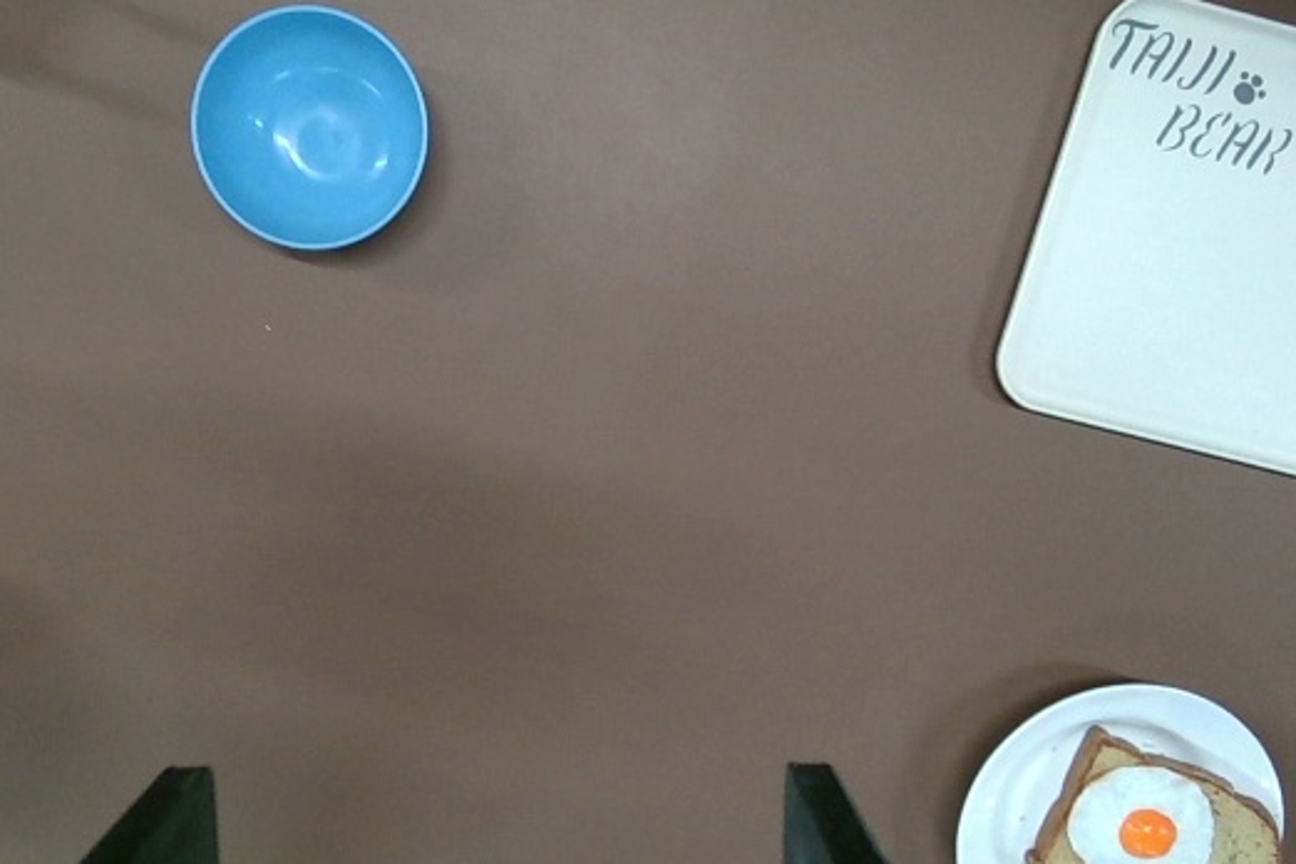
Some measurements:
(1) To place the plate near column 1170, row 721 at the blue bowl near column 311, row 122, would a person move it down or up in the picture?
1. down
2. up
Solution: 2
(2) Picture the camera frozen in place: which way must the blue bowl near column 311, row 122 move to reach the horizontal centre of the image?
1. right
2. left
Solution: 1
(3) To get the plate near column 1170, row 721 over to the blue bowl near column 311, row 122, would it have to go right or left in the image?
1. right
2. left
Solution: 2
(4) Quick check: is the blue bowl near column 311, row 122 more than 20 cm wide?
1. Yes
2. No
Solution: 2
